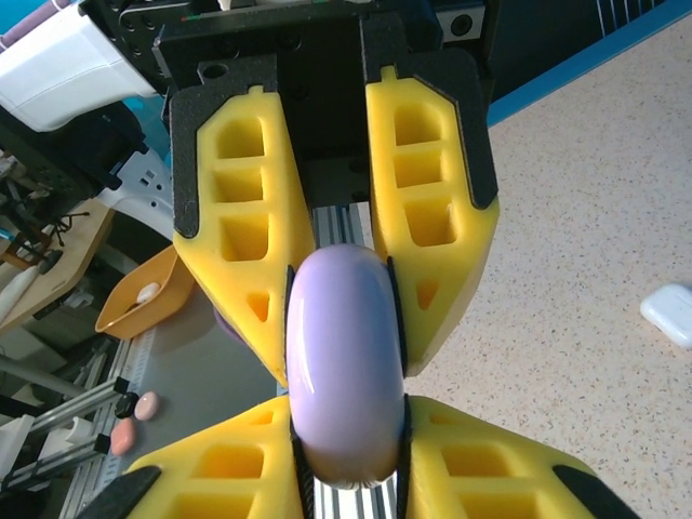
Q: Tell me which of the point at (442, 395) and the point at (281, 128) is more distant from the lens. Reply in plain English.
A: Checking the point at (442, 395) against the point at (281, 128), the farther from the camera turns out to be the point at (442, 395).
Q: The point at (674, 129) is how far from the camera? A rough figure will do. Reply in plain English.
A: The distance from the camera to the point at (674, 129) is 499 millimetres.
Q: Give me the depth of the point at (81, 382). A rough figure will do. Reply in plain English.
A: The z-distance from the camera to the point at (81, 382) is 2705 millimetres.
